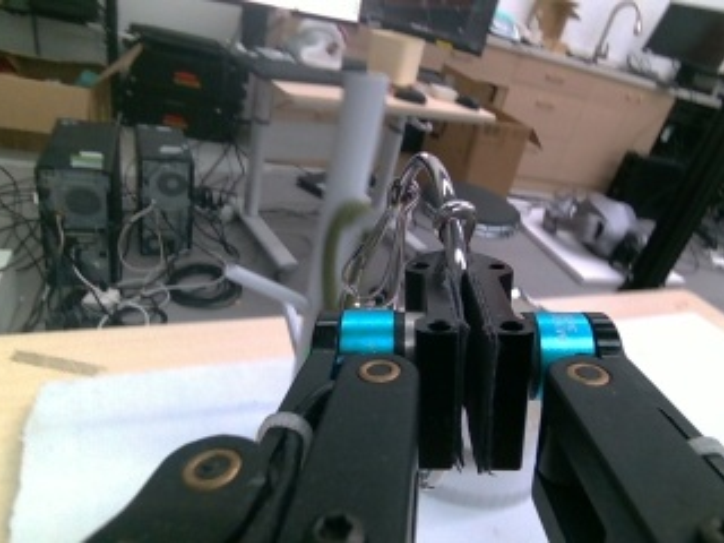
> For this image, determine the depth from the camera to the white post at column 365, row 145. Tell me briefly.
Depth: 0.23 meters.
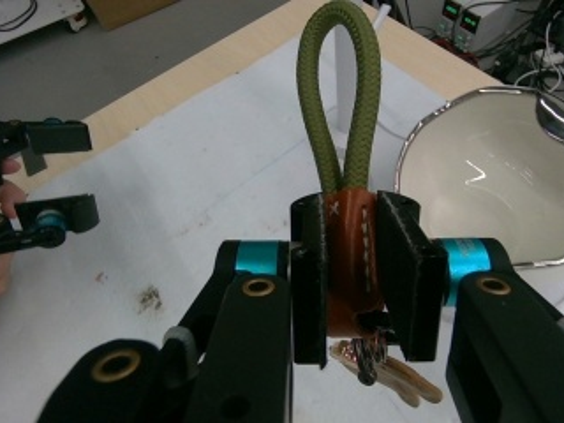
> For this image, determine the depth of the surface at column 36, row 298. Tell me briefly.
Depth: 0.34 meters.
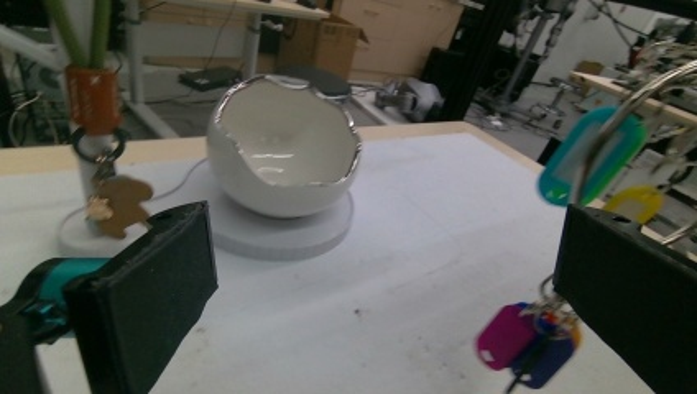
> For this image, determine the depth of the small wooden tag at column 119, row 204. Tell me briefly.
Depth: 0.24 meters.
